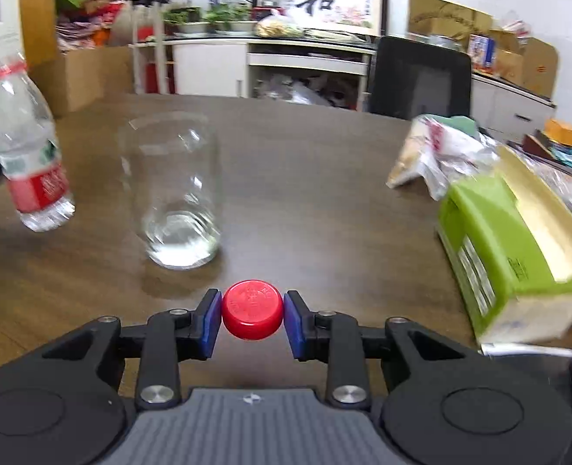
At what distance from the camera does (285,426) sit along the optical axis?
5.1 centimetres

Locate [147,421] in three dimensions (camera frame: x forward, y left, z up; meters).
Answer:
(0.048, 0.024, -0.035)

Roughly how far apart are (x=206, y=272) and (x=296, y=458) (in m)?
0.19

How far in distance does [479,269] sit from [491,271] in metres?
0.02

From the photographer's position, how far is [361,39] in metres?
1.50

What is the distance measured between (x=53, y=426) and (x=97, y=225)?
252 millimetres

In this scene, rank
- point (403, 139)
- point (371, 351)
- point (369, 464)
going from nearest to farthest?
point (369, 464), point (371, 351), point (403, 139)

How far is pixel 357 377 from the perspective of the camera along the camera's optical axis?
66 mm

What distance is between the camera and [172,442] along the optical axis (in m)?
0.04

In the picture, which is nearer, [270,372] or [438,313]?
[270,372]

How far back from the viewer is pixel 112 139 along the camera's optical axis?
0.41 meters

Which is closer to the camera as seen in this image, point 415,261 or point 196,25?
point 415,261

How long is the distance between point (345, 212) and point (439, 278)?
10.6cm

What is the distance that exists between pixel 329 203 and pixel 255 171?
0.09 m

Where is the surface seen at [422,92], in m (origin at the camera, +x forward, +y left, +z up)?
(1.197, -0.590, 0.579)

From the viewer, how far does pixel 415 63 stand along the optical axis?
45.02 inches

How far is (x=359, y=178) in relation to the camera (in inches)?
13.77

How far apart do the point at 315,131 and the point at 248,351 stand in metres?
0.36

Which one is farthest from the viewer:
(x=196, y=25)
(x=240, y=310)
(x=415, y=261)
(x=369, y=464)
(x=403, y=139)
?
(x=196, y=25)

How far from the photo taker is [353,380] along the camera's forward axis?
0.07 metres

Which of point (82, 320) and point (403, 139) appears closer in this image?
point (82, 320)

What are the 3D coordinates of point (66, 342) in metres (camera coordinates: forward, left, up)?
(0.069, 0.057, -0.030)

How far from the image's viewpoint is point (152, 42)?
1.42 meters
